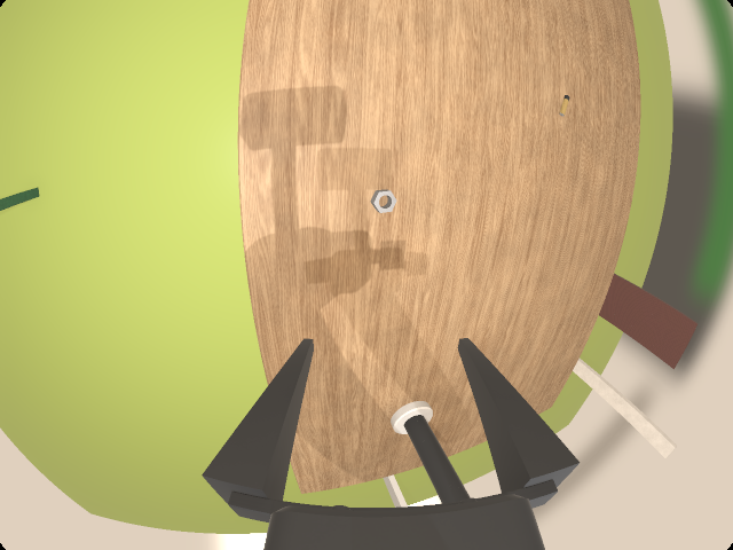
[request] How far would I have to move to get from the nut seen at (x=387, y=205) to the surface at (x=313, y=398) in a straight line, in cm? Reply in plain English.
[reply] The distance separating the nut seen at (x=387, y=205) and the surface at (x=313, y=398) is roughly 33.0 centimetres.
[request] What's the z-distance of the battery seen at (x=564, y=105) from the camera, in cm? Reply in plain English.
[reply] The distance between the lens and the battery seen at (x=564, y=105) is 34.4 centimetres.
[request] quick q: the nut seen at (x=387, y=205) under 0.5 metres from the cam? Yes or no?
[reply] Yes
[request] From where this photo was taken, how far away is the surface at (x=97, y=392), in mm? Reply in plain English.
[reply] The camera is separated from the surface at (x=97, y=392) by 1156 millimetres.
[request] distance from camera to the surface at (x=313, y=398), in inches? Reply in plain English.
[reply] The surface at (x=313, y=398) appears at a camera distance of 17.3 inches.
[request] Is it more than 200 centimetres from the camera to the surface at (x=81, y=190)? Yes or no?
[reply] No
